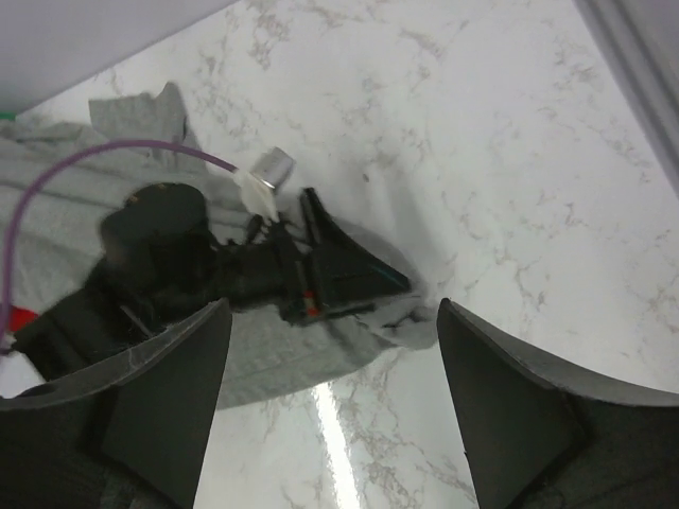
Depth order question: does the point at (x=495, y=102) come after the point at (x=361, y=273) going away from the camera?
Yes

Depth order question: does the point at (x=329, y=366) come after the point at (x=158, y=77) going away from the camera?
No

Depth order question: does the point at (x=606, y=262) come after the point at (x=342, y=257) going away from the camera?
Yes

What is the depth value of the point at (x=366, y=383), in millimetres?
438 mm

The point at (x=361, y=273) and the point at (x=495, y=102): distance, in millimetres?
278 mm

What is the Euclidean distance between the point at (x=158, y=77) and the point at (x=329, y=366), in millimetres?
500 mm

